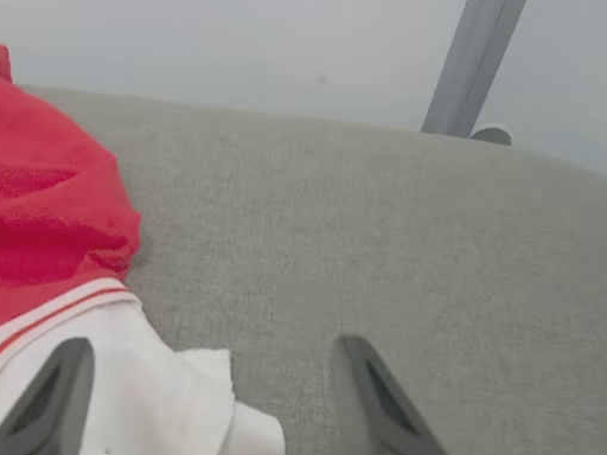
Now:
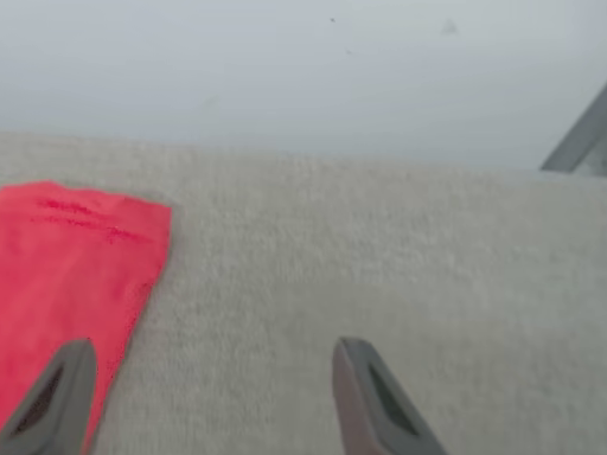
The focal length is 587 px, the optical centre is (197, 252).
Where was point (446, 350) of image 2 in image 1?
[358, 127]
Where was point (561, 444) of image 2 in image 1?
[433, 168]
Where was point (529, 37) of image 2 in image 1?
[423, 45]
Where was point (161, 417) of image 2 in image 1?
[167, 142]
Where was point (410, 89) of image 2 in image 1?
[348, 88]
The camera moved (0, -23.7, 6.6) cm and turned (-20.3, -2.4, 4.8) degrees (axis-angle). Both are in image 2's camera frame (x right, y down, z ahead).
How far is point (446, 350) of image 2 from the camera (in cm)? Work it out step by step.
Same point in image 1: (358, 127)
Lens distortion: small
Without the rotation = (358, 127) rotated by (20.3, 2.4, -4.8) degrees = (391, -141)
Shift in y = -141 − 350 = -491 px
Pixels from centre = -141 − 252 = -393 px
Depth = (focal length × move down − pixels from centre × move ahead) ÷ shift = (587 × (-23.7) − (-393) × 6.6) ÷ (-491) = (-13911.9 − (-2593.8)) ÷ (-491) = -11318.1 ÷ (-491) = 23.1 cm
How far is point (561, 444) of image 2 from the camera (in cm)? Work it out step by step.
Same point in image 1: (433, 168)
Lens distortion: small
Without the rotation = (433, 168) rotated by (20.3, 2.4, -4.8) degrees = (478, -95)
Shift in y = -95 − 444 = -539 px
Pixels from centre = -95 − 252 = -347 px
Depth = (focal length × move down − pixels from centre × move ahead) ÷ shift = (587 × (-23.7) − (-347) × 6.6) ÷ (-539) = (-13911.9 − (-2290.2)) ÷ (-539) = -11621.7 ÷ (-539) = 21.6 cm
